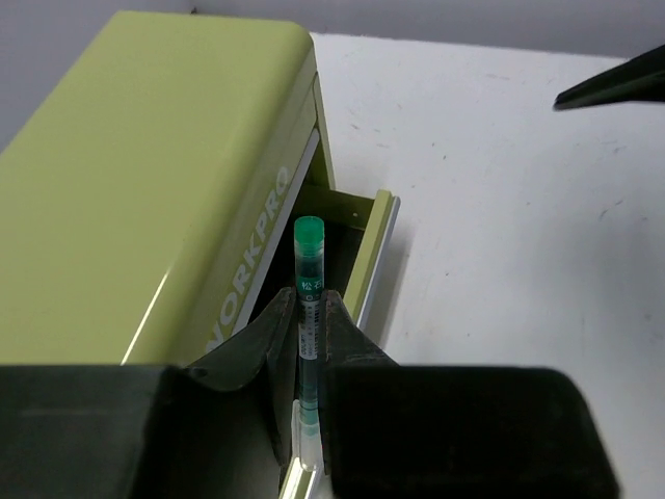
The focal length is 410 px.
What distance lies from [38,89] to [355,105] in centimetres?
35.1

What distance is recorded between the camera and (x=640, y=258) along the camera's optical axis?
1.196 feet

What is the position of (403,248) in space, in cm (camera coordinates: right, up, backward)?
(7.7, 0.4, -39.7)

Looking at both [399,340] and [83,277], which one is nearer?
[83,277]

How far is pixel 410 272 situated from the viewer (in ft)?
1.262

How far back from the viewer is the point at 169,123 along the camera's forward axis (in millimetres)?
217

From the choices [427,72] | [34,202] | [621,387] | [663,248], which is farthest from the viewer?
[427,72]

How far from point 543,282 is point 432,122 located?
0.218 metres

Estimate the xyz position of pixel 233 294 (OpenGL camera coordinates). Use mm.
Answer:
(-49, -22, -217)

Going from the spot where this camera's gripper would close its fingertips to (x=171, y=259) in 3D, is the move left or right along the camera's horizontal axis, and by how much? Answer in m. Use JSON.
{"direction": "left", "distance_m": 0.062}

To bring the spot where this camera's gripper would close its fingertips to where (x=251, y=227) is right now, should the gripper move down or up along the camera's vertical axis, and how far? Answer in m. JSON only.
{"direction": "up", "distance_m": 0.031}

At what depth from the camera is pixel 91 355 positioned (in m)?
0.161

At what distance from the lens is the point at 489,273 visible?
375 millimetres

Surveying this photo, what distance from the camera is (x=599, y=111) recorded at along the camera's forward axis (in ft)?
1.468

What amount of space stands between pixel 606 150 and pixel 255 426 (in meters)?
0.489

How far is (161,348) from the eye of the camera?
0.548 feet

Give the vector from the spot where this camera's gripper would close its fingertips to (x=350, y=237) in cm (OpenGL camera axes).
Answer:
(3.0, 3.2, -23.2)

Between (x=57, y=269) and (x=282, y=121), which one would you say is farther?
(x=282, y=121)

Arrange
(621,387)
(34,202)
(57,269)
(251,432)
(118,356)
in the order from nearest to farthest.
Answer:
(251,432) < (118,356) < (57,269) < (34,202) < (621,387)

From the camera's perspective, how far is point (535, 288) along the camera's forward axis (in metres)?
0.363

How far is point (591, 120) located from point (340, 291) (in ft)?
1.128

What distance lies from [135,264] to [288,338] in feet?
0.318

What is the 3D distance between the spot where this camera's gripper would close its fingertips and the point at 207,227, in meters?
0.070

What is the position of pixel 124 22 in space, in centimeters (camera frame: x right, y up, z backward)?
(-13.2, 15.2, -26.6)

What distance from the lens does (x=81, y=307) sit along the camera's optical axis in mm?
172

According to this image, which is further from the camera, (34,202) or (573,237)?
(573,237)

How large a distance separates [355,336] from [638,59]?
0.154 m
